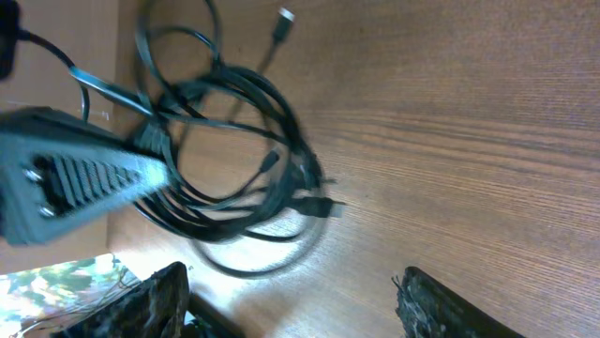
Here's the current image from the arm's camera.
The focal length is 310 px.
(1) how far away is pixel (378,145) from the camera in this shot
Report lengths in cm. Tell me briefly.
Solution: The distance from the camera to pixel (378,145) is 32.5cm.
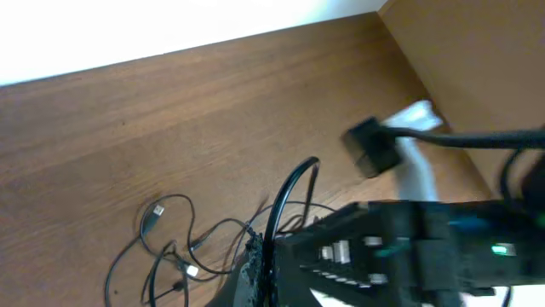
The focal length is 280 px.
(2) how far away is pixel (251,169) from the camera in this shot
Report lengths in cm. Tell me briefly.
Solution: The distance from the camera to pixel (251,169) is 54.2cm.
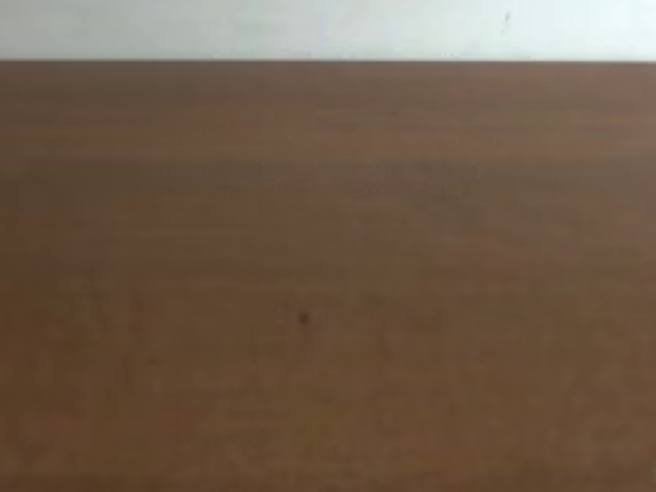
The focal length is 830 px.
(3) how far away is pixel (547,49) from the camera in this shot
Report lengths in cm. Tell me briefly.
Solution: The distance from the camera to pixel (547,49) is 61.9cm.
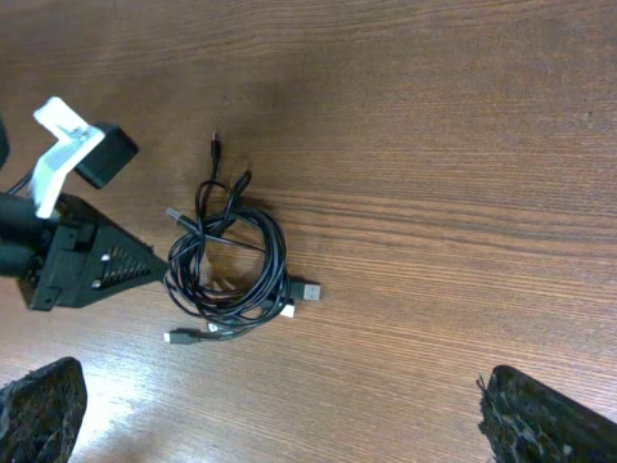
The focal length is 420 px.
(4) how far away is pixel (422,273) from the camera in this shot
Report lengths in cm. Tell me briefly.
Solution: The distance from the camera to pixel (422,273) is 31.9cm.
